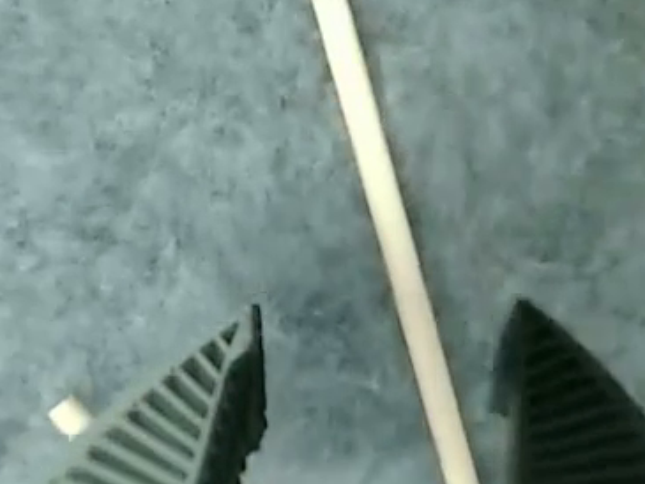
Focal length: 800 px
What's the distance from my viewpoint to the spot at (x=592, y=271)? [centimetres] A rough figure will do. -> Its depth is about 16 cm.
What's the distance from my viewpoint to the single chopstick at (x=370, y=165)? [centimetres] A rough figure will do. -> Its depth is about 15 cm.
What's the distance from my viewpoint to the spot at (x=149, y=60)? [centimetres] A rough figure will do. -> Its depth is about 15 cm.
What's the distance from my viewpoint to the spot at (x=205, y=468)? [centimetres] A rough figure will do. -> Its depth is about 9 cm.
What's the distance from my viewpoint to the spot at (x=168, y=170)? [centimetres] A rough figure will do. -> Its depth is about 15 cm.
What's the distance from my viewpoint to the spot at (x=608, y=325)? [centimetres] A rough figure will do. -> Its depth is about 16 cm.
